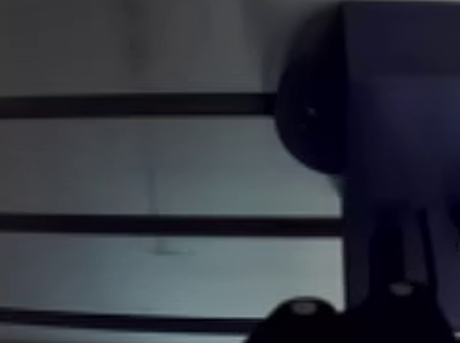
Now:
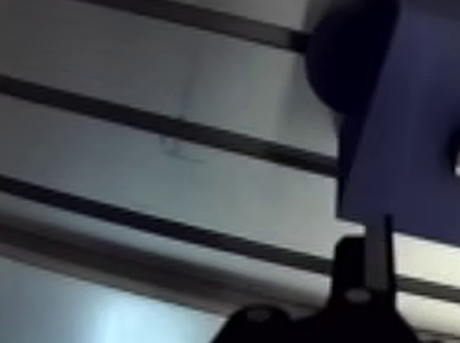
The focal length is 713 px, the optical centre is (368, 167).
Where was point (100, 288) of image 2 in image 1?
out of view
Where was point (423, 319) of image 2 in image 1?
out of view
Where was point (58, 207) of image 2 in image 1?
[64, 327]
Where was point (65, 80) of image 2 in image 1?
[25, 203]
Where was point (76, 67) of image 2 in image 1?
[31, 187]
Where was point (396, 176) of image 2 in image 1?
hidden
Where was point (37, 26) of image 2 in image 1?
out of view
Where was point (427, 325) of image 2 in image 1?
out of view
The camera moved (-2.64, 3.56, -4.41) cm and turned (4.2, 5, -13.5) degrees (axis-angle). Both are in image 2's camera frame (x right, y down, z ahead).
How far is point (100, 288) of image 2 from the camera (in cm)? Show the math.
Match in image 1: out of view, so can't triangulate
Estimated depth ≈ 31.5 cm
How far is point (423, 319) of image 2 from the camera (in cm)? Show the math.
Match in image 1: out of view, so can't triangulate
Estimated depth ≈ 34.4 cm
